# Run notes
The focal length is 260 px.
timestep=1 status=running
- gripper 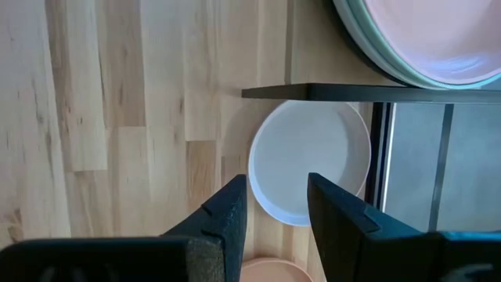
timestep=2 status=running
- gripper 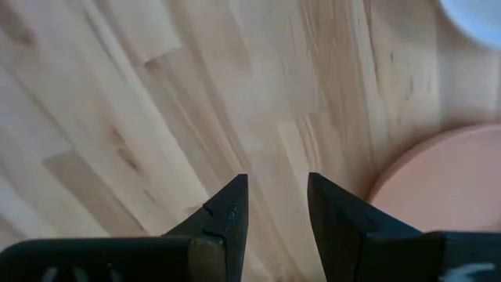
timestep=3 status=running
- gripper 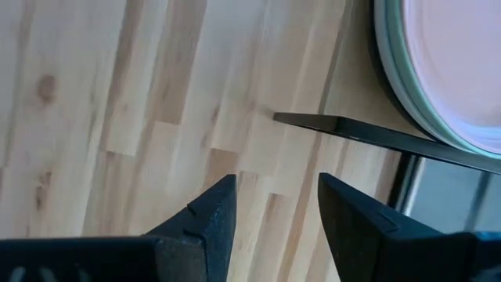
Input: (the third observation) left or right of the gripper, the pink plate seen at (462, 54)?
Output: I'm going with right.
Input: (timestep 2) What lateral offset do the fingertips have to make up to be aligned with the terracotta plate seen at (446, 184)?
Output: It comes to 17.9 centimetres right.
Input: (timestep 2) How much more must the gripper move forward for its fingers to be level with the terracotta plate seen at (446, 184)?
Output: 12.4 centimetres in the pointing direction.
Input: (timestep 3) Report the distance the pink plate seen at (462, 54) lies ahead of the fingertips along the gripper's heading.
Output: The pink plate seen at (462, 54) is 7.9 centimetres ahead.
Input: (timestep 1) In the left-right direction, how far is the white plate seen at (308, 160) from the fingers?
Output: It comes to 6.6 centimetres right.
